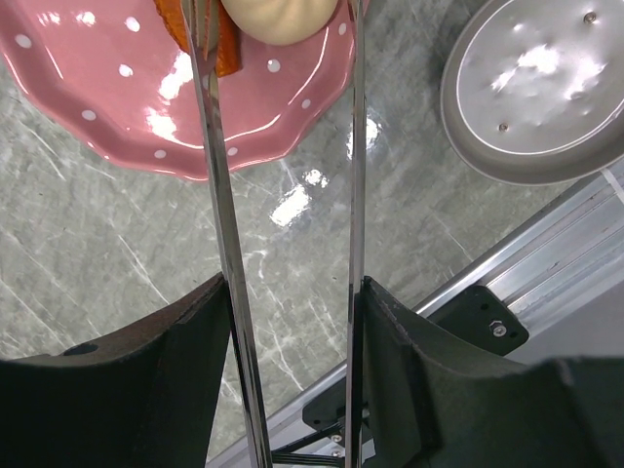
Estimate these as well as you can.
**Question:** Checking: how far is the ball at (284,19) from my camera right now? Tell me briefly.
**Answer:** Looks like 175 mm.

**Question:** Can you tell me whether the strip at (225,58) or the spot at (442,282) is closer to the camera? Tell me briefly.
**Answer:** Pretty sure it's the strip at (225,58).

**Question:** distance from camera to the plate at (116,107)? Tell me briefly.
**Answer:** Maybe 220 mm.

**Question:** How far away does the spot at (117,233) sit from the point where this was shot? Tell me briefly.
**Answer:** Looks like 269 mm.

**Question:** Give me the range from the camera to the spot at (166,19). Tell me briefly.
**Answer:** Estimated at 188 mm.

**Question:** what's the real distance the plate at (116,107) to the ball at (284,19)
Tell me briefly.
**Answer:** It's about 113 mm.

